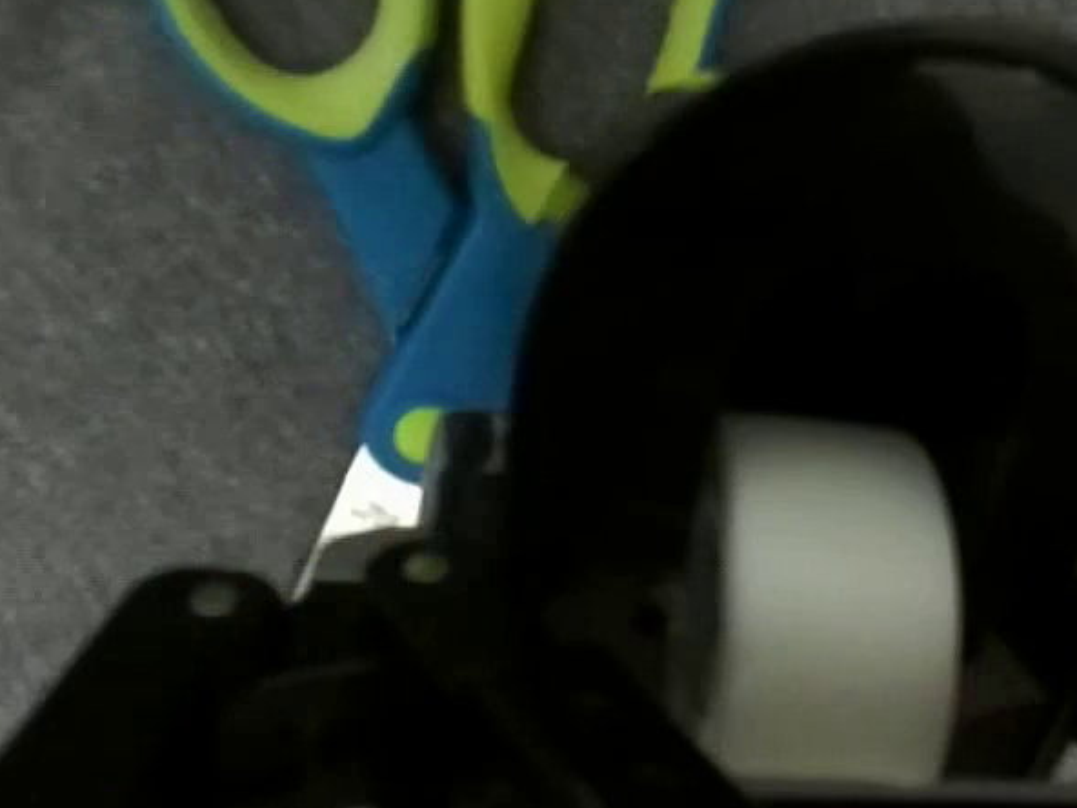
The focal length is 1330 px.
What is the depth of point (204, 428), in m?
0.22
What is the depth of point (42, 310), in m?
0.21
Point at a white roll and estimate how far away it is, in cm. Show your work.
Location: (841, 603)
Edge pixels: (715, 594), (963, 616)
Apparent span = sqrt((963 - 715)^2 + (616 - 594)^2) = 249 px
Physical span ≈ 2.2 cm
Distance from the camera = focal length * physical span / apparent span = 1330 * 2.2 / 249 = 11.8 cm
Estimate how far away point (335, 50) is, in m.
0.20
